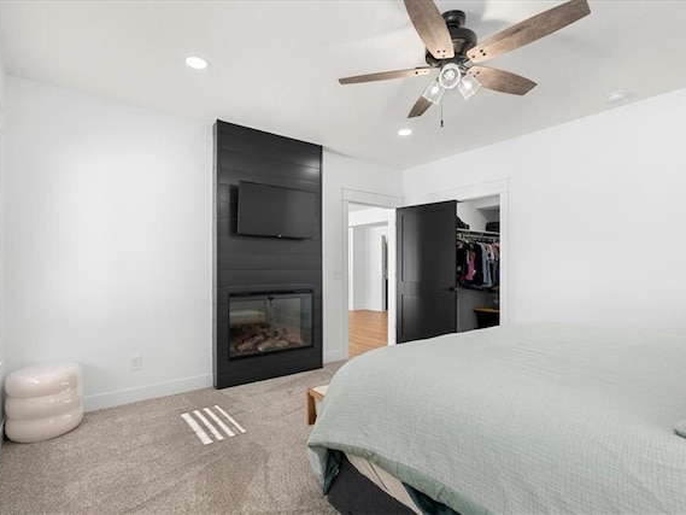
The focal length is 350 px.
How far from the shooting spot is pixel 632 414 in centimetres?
102

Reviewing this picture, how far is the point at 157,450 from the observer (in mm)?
2201

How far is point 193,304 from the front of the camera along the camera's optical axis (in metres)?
3.32

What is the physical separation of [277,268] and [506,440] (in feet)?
9.89

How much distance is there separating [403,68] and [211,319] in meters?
2.73

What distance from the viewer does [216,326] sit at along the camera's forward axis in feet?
11.0

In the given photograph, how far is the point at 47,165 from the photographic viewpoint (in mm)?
2625

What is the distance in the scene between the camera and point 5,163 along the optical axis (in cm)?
246

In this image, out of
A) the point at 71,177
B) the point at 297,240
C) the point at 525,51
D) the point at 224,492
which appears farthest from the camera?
the point at 297,240

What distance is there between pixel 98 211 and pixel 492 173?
3.94 meters

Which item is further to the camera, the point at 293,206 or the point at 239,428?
the point at 293,206

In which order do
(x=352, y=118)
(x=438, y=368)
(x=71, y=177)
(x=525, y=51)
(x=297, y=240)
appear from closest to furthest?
(x=438, y=368) → (x=525, y=51) → (x=71, y=177) → (x=352, y=118) → (x=297, y=240)

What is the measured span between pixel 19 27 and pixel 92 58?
1.22 feet

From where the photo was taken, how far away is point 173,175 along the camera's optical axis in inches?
126

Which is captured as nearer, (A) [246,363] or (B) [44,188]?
(B) [44,188]

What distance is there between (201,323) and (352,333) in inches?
130

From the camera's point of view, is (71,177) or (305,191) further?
(305,191)

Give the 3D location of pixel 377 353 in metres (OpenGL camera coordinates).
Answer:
(0.16, -0.45, -1.67)

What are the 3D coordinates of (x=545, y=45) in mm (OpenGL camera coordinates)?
(1244, 1307, -2238)

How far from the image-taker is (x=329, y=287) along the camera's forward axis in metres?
4.31

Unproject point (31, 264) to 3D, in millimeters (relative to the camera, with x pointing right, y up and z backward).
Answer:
(-2331, -55, -2562)

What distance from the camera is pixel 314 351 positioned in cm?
404

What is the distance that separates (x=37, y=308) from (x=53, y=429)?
0.89m
